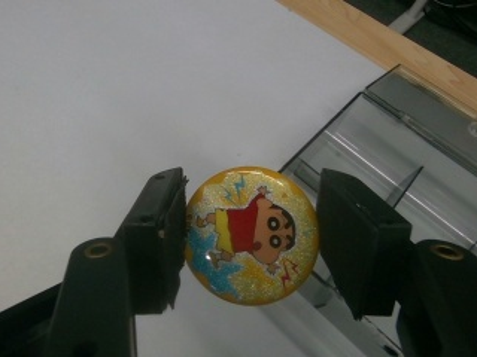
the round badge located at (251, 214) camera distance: 8.8 cm
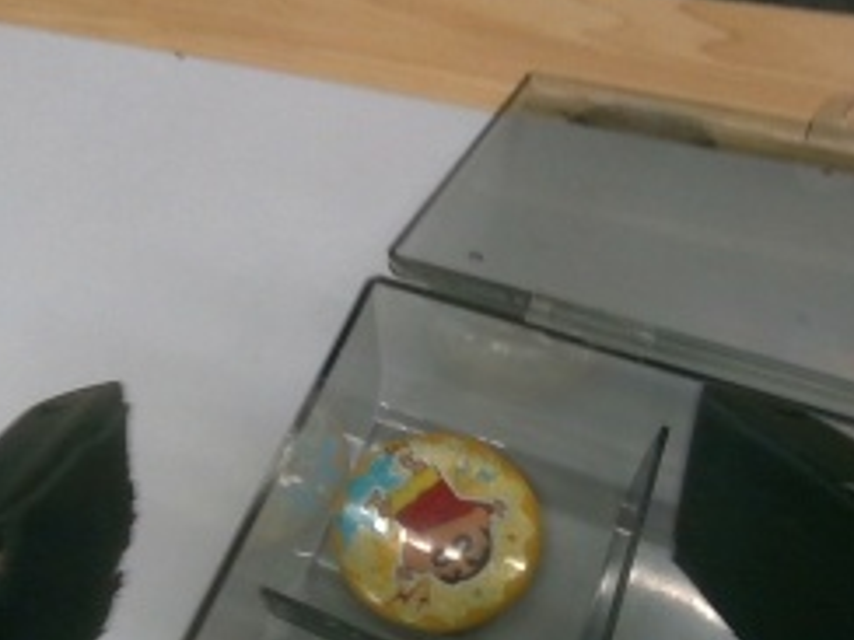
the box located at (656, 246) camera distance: 20.1 cm
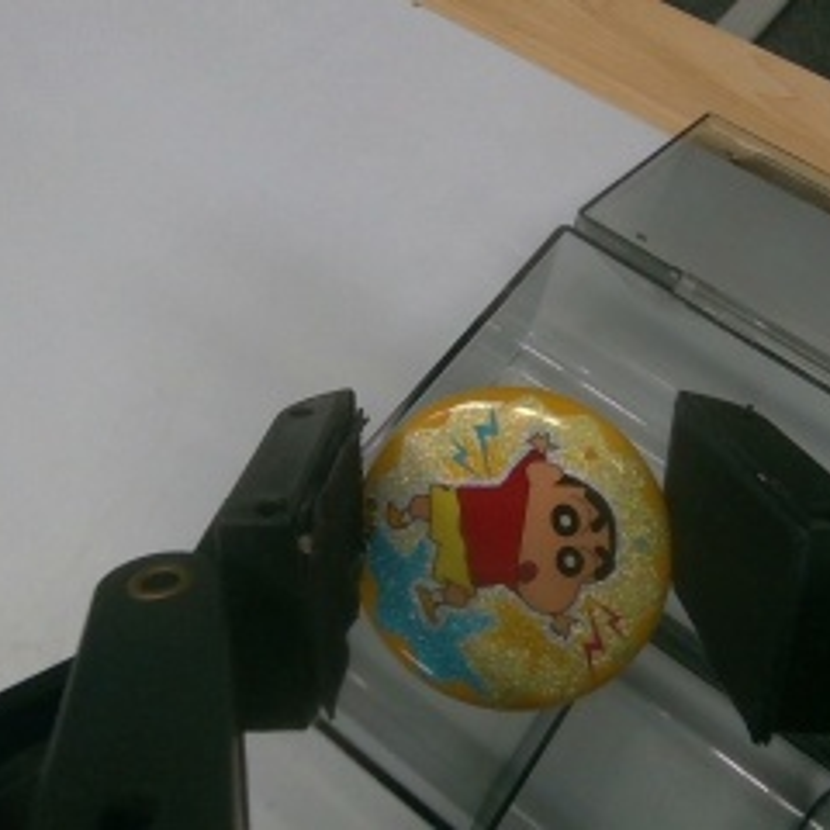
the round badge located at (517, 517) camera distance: 8.6 cm
